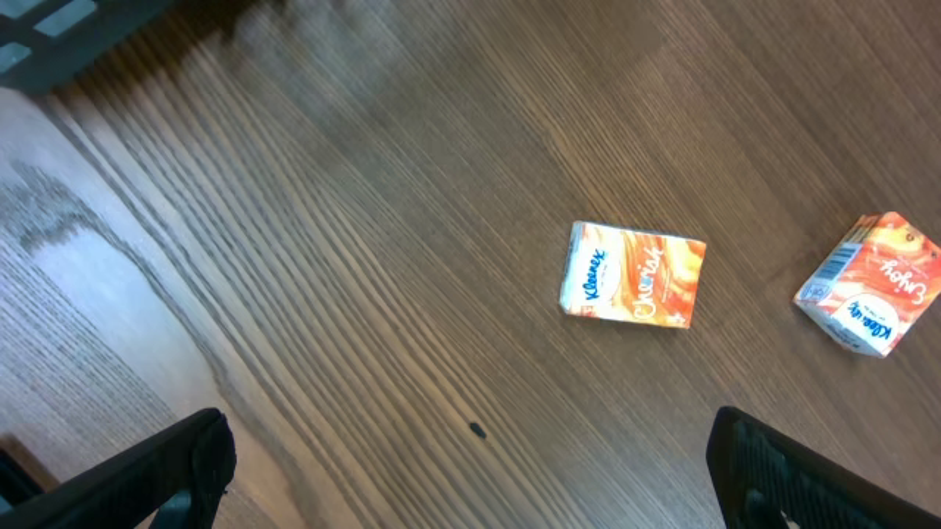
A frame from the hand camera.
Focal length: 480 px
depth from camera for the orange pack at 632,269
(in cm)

About 26.4 cm.

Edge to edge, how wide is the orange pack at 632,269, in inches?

About 2.0 in.

